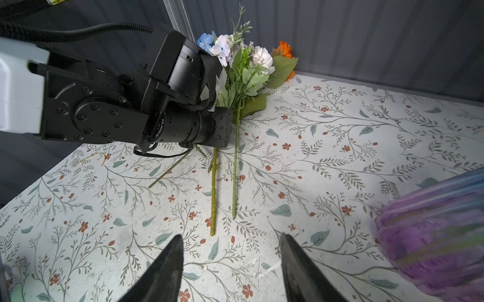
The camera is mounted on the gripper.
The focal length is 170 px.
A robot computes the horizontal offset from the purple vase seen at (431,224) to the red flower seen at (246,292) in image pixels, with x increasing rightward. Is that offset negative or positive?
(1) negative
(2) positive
1
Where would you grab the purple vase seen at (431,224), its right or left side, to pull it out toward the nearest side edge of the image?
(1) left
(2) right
2
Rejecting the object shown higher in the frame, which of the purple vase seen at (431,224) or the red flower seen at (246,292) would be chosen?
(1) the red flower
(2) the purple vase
1
